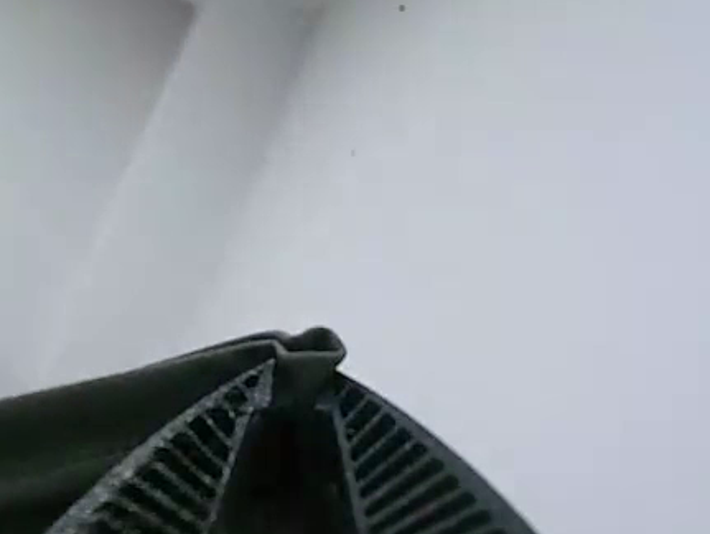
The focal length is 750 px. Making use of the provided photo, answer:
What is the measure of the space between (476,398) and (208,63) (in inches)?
36.90

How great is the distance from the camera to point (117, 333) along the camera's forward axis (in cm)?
116.2

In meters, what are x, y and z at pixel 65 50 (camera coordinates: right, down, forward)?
(-0.505, -0.377, 1.306)

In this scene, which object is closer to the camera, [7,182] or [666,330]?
[666,330]

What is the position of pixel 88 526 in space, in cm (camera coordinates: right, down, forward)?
(-3.3, 3.2, 9.1)

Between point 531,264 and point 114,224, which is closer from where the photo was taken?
point 531,264

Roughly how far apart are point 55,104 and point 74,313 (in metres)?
0.38

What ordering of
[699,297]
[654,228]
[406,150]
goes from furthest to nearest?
[406,150] > [654,228] > [699,297]

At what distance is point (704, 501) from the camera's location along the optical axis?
421mm

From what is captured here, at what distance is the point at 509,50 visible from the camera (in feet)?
2.63

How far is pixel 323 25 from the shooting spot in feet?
4.47

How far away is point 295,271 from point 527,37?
0.41 m

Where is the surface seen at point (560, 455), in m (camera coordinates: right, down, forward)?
(0.141, 0.130, 0.516)

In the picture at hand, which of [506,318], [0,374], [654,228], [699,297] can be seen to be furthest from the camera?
[0,374]

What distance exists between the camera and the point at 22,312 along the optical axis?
46.76 inches

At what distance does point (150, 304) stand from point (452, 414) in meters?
0.70

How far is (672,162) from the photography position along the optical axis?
55.1 centimetres

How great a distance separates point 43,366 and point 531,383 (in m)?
0.89

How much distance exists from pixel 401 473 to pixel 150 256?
115.9 centimetres

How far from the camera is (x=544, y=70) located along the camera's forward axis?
2.413 feet

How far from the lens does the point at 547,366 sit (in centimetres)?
56.5

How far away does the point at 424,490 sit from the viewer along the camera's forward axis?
0.10 metres
